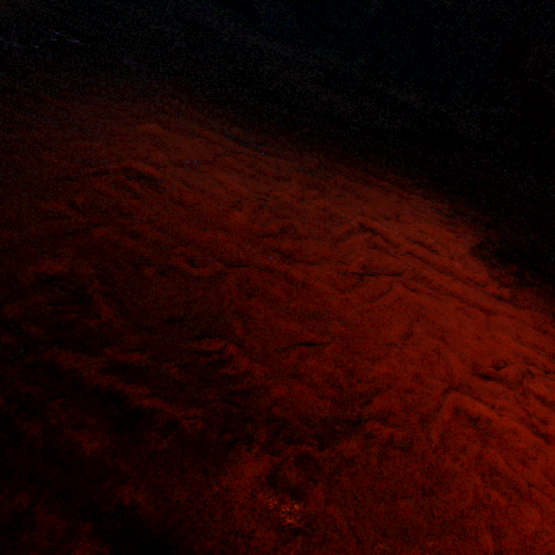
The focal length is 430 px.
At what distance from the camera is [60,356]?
4.18 ft

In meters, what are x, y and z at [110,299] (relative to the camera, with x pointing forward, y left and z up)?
(1.53, 0.57, -0.07)

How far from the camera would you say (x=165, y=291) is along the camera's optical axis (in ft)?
5.44

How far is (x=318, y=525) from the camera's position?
1.11 meters

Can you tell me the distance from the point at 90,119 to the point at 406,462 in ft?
8.56

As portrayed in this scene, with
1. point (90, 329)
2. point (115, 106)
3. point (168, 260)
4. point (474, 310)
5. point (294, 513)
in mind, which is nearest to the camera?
point (294, 513)

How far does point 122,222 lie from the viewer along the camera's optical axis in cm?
195

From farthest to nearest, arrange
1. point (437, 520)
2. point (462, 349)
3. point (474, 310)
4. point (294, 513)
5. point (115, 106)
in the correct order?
point (115, 106) → point (474, 310) → point (462, 349) → point (437, 520) → point (294, 513)

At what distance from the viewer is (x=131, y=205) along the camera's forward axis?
206 cm

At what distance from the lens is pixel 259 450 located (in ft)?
3.98

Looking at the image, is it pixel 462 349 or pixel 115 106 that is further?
pixel 115 106

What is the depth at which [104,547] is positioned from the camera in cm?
96

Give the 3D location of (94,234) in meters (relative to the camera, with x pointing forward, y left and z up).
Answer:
(1.79, 0.73, 0.18)

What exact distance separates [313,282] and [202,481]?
106 centimetres

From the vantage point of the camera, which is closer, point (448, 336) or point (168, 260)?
point (168, 260)

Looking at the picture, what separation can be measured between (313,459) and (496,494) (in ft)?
1.96

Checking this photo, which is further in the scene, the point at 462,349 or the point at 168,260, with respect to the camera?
the point at 462,349

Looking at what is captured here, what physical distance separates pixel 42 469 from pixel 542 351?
218cm

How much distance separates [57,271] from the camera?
5.14 ft

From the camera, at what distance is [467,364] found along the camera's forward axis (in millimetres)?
1851

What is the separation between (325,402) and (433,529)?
0.46 meters

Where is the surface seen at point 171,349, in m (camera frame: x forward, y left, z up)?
(1.44, 0.34, -0.23)

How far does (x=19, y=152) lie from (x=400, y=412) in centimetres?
211
